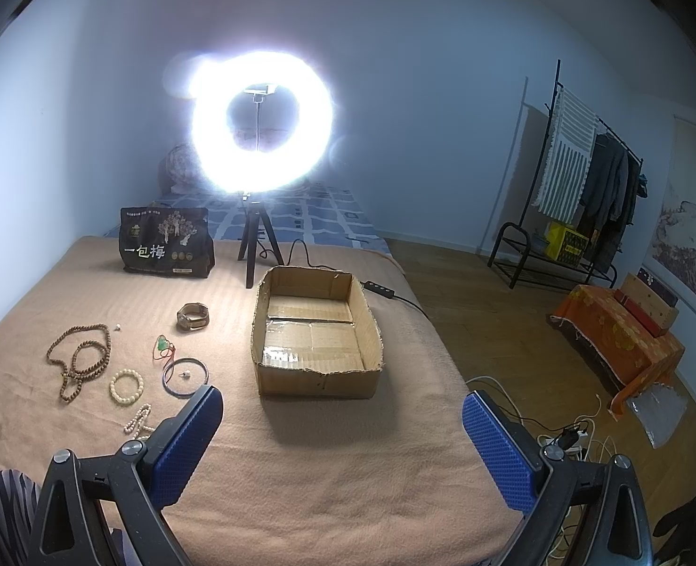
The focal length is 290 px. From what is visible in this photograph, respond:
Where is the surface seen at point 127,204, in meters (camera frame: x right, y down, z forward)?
(-0.868, -0.330, 0.877)

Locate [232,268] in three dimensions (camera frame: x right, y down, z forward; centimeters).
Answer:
(-26.9, -3.6, 64.2)

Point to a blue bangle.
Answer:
(186,377)

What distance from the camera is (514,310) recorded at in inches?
57.53

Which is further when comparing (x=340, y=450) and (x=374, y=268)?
(x=374, y=268)

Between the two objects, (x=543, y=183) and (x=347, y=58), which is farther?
(x=543, y=183)

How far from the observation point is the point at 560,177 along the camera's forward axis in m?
1.497

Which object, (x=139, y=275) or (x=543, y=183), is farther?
(x=543, y=183)

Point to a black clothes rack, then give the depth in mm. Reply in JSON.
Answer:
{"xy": [521, 251], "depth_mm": 1673}

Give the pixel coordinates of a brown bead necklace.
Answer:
(78, 357)

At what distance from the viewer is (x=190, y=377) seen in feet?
1.147

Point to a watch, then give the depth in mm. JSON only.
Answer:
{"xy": [192, 316], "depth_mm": 462}

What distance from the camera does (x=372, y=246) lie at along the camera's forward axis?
3.093 ft

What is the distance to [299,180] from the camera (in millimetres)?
1302

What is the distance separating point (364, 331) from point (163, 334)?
33.9 centimetres

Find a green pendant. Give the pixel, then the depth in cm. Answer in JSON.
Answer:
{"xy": [163, 344], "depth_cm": 38.9}

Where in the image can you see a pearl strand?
(137, 421)

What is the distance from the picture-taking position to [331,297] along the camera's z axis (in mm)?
582

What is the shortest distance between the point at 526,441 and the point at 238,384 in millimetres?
371

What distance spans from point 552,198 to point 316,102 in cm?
185.8

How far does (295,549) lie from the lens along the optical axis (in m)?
0.188

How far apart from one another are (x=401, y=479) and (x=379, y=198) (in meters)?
1.833

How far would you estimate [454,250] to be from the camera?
7.047 ft
